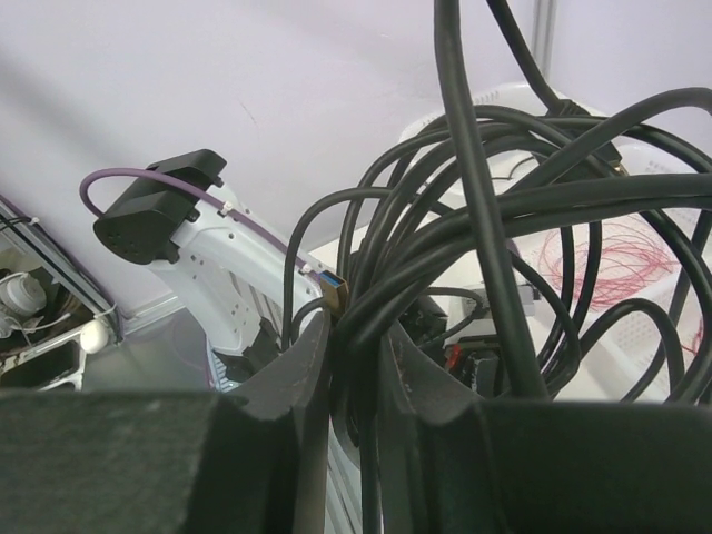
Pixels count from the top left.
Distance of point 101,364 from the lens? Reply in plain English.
Somewhere near 826 millimeters.
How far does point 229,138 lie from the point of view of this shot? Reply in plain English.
About 761 millimeters from the camera.
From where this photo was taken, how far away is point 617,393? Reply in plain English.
Depth: 595 millimeters.
